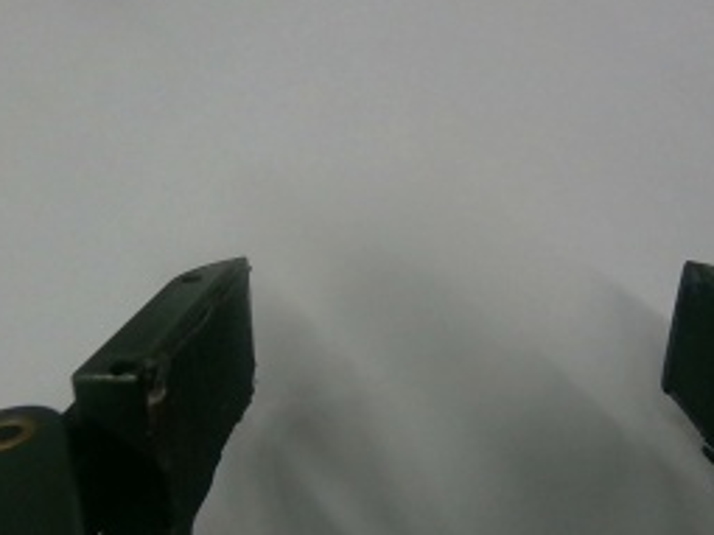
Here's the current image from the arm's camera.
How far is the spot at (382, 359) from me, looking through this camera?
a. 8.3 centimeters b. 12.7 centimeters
b
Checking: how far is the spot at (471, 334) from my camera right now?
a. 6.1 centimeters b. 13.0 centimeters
b
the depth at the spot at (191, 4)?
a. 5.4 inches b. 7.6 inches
b
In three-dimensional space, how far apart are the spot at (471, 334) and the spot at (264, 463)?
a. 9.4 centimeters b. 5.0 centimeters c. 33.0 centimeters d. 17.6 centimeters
b
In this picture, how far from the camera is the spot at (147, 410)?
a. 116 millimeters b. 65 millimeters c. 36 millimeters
b
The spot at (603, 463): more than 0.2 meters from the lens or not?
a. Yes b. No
b
